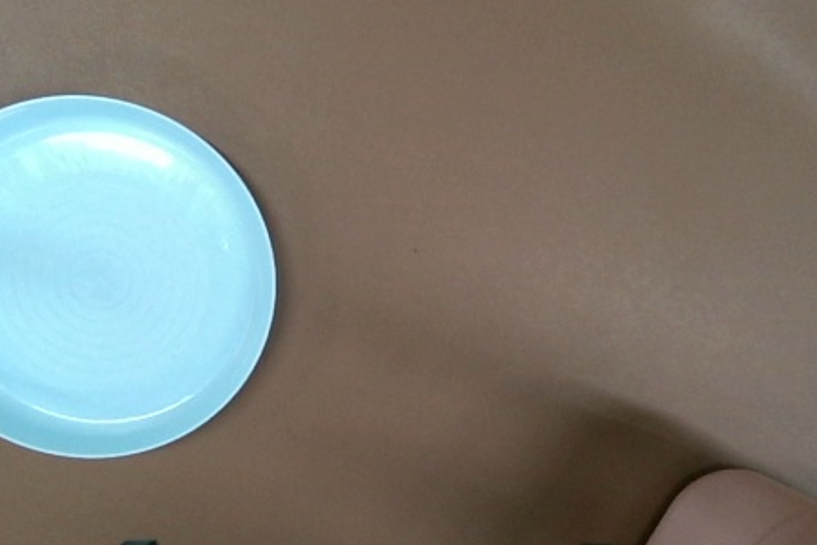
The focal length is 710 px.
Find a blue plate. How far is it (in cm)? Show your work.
Pixel: (84, 278)
Edges: (83, 97), (83, 456)
Size in pixels = 456 − 97 = 359 px
True size ≈ 18.5 cm
Depth = focal length × true size ÷ size in pixels = 710 × 18.5 ÷ 359 = 36.6 cm
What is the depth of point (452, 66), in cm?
39.0
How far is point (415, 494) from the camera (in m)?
0.432
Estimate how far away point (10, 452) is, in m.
0.382
